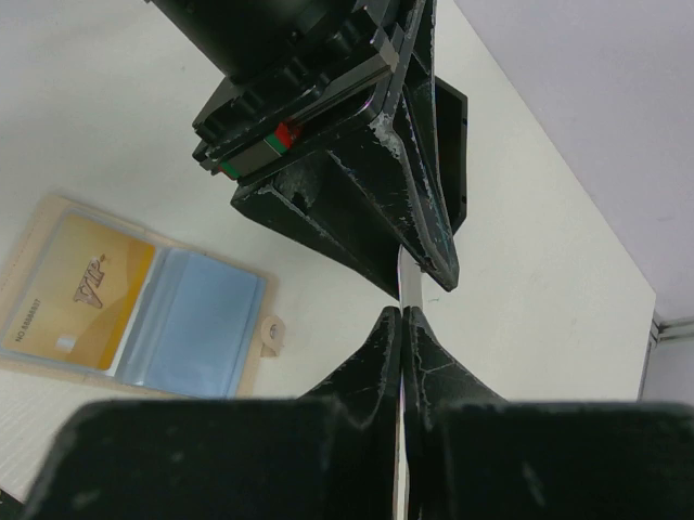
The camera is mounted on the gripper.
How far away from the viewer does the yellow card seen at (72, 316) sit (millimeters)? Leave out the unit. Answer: 277
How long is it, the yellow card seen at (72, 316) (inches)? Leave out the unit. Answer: 3
